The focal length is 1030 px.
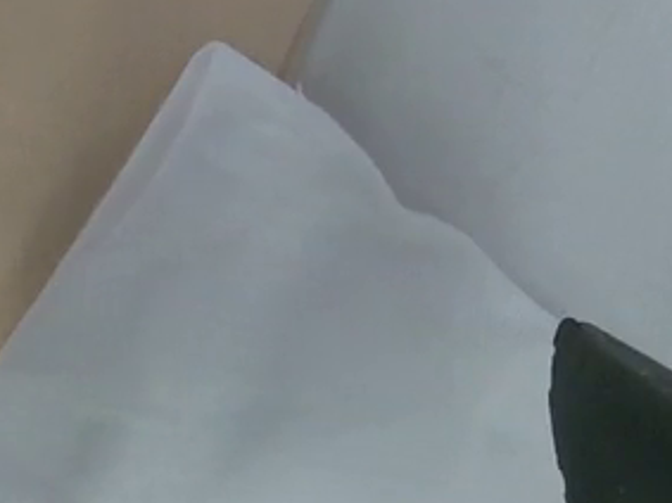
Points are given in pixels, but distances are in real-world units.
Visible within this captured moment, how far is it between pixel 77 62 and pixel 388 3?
0.205 feet

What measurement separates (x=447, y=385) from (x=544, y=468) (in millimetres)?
26

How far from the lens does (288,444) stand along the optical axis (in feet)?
0.67

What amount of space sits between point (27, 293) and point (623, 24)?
0.416ft

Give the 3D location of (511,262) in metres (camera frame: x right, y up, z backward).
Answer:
(0.034, -0.002, -0.207)

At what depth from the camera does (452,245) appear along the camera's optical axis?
20.6 centimetres

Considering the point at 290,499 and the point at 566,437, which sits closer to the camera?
the point at 566,437

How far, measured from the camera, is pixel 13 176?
0.593 ft

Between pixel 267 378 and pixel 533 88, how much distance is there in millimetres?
78

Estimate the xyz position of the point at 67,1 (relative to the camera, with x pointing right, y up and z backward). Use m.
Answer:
(-0.049, 0.045, -0.182)

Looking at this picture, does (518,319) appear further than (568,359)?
Yes

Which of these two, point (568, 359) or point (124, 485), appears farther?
point (124, 485)

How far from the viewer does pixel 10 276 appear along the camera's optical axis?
0.18 m

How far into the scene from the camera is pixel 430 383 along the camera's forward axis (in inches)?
8.15

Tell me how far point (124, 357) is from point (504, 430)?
7.8cm

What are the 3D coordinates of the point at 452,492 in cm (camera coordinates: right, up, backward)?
(2.3, -4.8, -20.8)

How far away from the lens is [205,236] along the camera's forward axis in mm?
188

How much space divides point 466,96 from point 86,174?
76mm

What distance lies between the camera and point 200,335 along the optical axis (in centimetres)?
19.4

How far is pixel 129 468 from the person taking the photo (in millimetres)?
190

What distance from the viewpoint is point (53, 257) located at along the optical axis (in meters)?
0.18
